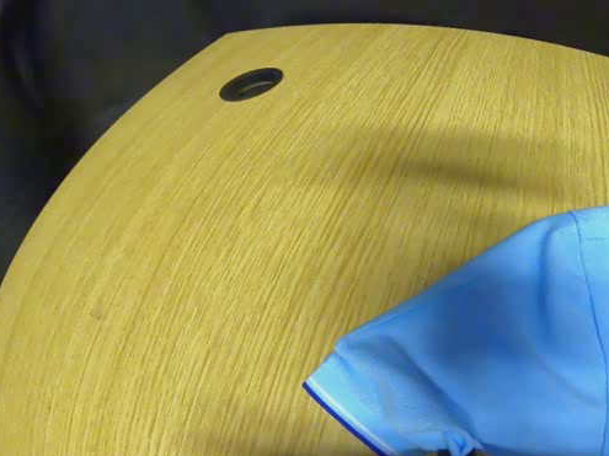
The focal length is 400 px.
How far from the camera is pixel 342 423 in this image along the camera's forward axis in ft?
0.460

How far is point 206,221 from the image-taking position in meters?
0.244

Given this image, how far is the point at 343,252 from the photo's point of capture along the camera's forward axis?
0.200 metres

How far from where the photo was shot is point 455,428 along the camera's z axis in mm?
124

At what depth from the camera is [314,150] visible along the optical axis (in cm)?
25.8

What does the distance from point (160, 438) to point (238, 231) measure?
0.135 m

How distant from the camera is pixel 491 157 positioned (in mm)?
217

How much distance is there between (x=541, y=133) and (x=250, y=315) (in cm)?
22.0

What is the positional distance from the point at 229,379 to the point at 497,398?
0.406ft

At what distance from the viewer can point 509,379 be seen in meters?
0.129

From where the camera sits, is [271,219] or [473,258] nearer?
[473,258]

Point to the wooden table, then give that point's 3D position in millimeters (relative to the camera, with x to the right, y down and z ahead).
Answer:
(187,273), at (-70, 26, 223)

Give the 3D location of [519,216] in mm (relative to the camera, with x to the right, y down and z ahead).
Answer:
(112, -10, 185)

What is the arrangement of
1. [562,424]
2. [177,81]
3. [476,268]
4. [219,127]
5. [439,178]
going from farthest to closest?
[177,81], [219,127], [439,178], [476,268], [562,424]

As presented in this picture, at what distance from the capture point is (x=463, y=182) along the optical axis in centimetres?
20.9

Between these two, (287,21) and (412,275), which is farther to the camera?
(287,21)

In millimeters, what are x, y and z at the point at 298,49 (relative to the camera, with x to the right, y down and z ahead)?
(-24, -206, 371)

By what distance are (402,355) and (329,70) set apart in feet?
0.923
